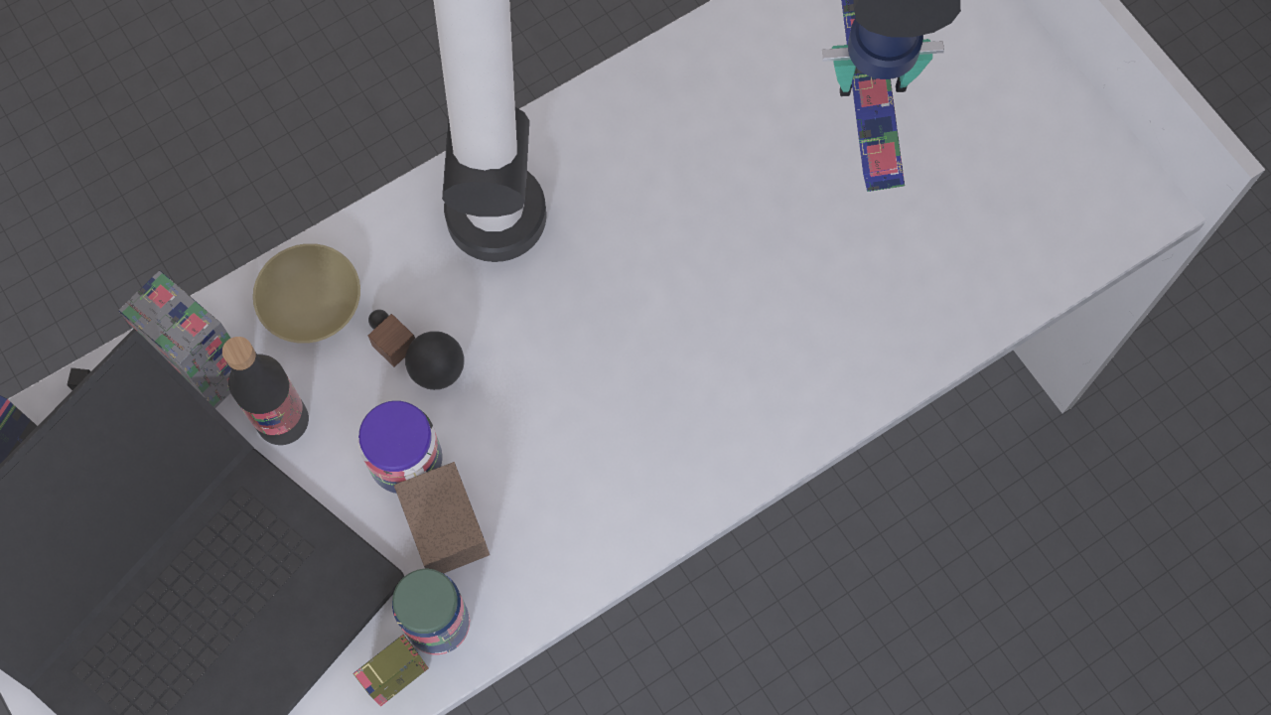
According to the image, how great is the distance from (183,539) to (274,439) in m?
0.147

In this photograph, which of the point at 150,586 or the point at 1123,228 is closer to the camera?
the point at 150,586

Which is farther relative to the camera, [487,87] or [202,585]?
[202,585]

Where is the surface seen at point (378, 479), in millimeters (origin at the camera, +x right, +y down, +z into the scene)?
(-281, 133, 1811)

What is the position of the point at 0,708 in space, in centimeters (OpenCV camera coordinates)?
(-95.4, 52.7, 248.2)

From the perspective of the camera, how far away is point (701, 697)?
2492 millimetres

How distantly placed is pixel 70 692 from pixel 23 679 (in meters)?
0.051

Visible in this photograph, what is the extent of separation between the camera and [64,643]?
1775mm

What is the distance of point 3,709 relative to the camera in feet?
8.142

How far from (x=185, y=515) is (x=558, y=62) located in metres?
1.294

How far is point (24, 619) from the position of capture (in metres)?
1.733

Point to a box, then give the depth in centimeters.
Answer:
[182, 335], 174.9 centimeters

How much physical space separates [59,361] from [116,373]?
3.399ft

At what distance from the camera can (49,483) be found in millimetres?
1701

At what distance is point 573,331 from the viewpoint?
1.919m

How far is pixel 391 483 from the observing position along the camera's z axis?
1.804 metres

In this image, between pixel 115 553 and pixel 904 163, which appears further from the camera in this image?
pixel 904 163

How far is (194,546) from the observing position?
181.7 centimetres
